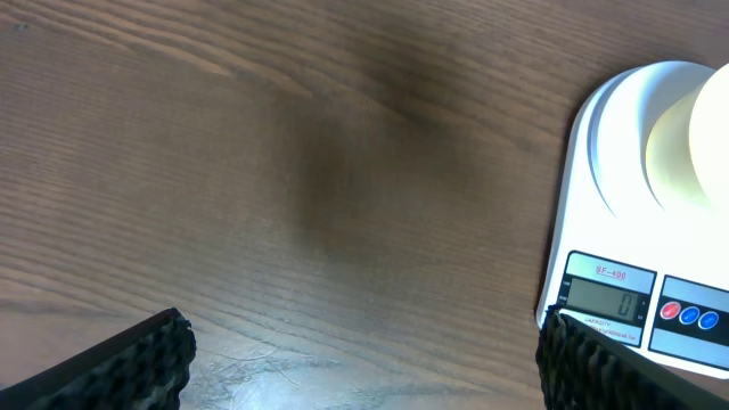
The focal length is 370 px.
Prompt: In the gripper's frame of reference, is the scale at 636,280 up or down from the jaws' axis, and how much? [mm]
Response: Down: 90 mm

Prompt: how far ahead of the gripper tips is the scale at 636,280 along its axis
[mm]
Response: Approximately 139 mm

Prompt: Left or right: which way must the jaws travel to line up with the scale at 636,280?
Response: Right

